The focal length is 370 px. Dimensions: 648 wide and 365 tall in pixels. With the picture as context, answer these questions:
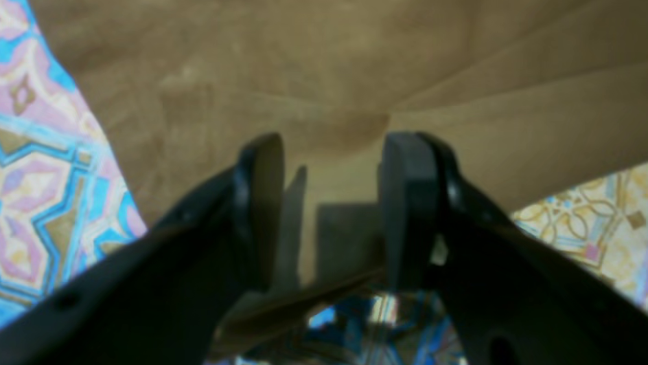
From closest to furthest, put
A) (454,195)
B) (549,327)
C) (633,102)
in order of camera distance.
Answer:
(549,327) < (454,195) < (633,102)

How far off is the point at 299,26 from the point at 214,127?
6.4cm

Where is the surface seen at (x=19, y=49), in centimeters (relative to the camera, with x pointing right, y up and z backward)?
(-15.2, 6.6, -19.3)

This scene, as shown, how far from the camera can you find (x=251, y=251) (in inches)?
3.59

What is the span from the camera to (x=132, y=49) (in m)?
0.188

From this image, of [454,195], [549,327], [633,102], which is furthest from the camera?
[633,102]

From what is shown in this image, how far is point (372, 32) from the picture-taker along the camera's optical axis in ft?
0.588

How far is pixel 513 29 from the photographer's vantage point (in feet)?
0.573

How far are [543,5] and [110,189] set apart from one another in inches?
9.03

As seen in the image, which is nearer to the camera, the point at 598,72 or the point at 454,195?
the point at 454,195

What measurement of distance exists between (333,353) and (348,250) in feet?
0.189

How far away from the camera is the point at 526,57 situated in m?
0.176

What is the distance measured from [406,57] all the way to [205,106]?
101mm

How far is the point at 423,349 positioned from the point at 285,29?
0.171 m

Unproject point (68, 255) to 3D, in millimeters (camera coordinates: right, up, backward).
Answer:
(-127, -36, -193)

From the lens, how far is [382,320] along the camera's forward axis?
7.22 inches

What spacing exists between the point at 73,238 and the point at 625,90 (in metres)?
0.279

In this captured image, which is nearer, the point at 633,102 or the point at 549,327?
the point at 549,327

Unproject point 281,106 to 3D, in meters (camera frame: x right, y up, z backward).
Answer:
(-0.021, 0.037, -0.183)

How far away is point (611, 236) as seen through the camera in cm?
17.5

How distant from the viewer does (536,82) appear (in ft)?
0.581

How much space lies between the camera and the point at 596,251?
0.175m

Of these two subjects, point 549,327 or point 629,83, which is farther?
point 629,83
